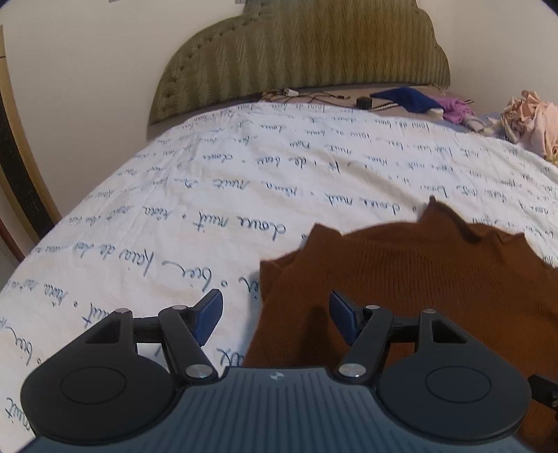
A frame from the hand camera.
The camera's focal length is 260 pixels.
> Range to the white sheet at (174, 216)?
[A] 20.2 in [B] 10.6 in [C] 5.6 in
[B]
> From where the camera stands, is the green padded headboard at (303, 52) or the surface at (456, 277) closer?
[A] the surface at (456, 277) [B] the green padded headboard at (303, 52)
[A]
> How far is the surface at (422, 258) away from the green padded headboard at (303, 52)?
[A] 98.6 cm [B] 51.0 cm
[A]
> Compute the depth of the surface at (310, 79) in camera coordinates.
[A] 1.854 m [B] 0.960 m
[B]
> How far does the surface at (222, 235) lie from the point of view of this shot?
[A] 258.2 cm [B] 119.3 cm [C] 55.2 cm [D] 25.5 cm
[D]
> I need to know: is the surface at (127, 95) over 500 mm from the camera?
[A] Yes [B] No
[A]
